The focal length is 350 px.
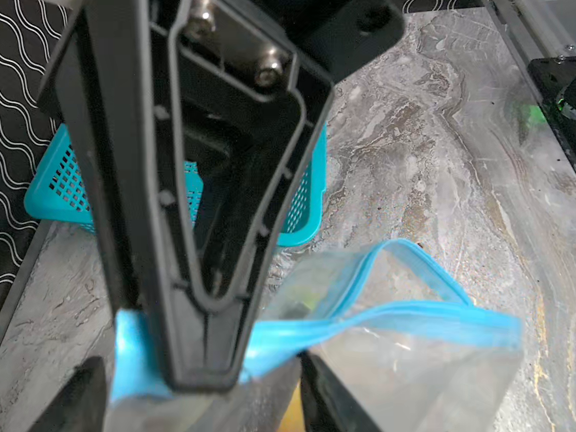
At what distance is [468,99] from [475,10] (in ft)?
0.736

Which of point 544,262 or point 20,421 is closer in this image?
point 20,421

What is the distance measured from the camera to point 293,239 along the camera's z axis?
13.75 inches

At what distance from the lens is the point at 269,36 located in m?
0.082

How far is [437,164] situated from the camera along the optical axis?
1.737 ft

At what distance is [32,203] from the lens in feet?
1.166

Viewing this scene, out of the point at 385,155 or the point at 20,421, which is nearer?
the point at 20,421

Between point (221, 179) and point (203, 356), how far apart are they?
5.2cm

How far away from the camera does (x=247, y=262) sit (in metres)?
0.077

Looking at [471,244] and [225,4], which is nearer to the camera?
[225,4]

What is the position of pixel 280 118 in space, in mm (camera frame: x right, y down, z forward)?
(-3, -25, 92)

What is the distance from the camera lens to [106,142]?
0.234ft

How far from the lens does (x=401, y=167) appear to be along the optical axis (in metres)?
0.526

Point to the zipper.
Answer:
[386, 318]

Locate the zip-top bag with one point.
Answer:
(414, 372)

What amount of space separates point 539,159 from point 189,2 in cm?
57.7

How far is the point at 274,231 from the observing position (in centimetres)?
8.4

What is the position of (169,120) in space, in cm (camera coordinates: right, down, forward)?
(-2.3, -1.8, 6.3)

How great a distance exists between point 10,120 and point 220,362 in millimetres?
546
